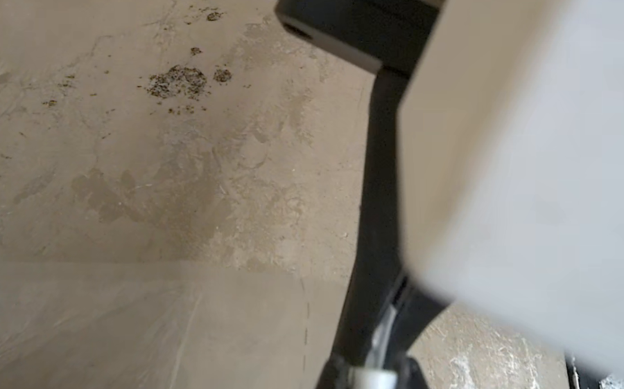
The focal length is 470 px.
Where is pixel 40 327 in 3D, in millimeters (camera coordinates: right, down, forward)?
(-187, 83, 374)

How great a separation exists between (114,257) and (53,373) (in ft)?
0.261

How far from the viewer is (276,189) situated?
432 millimetres

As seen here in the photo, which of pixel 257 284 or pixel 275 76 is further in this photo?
pixel 275 76

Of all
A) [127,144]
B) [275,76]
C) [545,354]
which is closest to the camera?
[545,354]

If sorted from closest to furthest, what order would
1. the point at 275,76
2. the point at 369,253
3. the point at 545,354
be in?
the point at 369,253 → the point at 545,354 → the point at 275,76

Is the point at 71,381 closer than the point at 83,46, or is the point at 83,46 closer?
the point at 71,381

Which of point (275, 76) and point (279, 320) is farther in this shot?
point (275, 76)

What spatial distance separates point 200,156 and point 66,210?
0.364 feet

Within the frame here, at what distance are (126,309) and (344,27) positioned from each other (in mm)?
337

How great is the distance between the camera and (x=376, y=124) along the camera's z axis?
0.097m

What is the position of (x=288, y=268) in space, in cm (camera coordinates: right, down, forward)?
(-1.6, 5.3, 39.3)

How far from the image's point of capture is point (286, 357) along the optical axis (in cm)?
35.9

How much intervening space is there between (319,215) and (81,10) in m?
0.377

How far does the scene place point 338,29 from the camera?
93 millimetres

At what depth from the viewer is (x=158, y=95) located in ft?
1.607

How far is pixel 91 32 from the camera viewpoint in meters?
0.539

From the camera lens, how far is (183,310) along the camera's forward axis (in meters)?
0.378

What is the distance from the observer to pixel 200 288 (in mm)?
387

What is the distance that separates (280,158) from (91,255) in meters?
0.165

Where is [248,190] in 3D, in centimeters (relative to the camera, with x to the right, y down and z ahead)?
(-5.3, -0.6, 43.1)

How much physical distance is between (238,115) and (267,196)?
0.315ft

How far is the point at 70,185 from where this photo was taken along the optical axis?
43.6 centimetres
